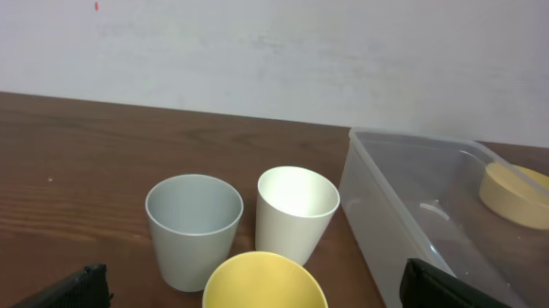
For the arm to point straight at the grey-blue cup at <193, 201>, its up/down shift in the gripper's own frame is 8.2 centimeters down.
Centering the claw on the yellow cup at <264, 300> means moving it 1.2 centimeters to the right and 11.5 centimeters down.
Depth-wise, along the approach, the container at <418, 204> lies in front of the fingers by 29.8 centimeters.
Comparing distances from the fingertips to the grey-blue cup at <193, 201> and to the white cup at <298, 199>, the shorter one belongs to the grey-blue cup.
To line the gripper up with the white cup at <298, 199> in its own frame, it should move 5.1 centimeters to the right and 9.9 centimeters down.
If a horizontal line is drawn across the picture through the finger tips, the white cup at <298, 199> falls above it.
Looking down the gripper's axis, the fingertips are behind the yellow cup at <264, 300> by 8.9 centimeters.
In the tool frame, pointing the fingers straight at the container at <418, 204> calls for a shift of 24.1 centimeters to the right and 16.5 centimeters down.
